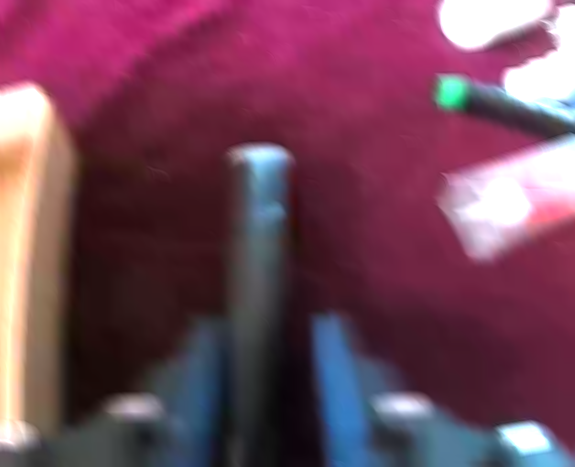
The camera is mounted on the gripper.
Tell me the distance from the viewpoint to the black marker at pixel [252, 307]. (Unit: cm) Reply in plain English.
The z-distance from the camera to the black marker at pixel [252, 307] is 11.3 cm.

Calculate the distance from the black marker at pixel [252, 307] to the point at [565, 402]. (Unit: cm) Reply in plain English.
The point at [565, 402] lies at a distance from the black marker at pixel [252, 307] of about 11.2 cm.

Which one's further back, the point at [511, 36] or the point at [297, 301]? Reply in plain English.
Out of the point at [511, 36] and the point at [297, 301], the one further from the camera is the point at [511, 36].

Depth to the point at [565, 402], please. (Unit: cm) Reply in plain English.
In this image, the depth of the point at [565, 402] is roughly 11.0 cm.

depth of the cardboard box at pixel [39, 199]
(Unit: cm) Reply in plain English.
Along the camera's viewing axis, the cardboard box at pixel [39, 199] is 11.4 cm out.

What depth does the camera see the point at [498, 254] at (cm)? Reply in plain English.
The photo places the point at [498, 254] at a depth of 13.8 cm.

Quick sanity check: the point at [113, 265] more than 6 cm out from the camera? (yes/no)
yes

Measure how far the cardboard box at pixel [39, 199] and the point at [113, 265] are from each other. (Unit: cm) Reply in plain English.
The cardboard box at pixel [39, 199] and the point at [113, 265] are 3.4 cm apart.

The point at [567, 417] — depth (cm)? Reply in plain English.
From the viewpoint of this photo, the point at [567, 417] is 10.8 cm away.

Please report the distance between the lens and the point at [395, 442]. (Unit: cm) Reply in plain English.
The point at [395, 442] appears at a camera distance of 7.1 cm.

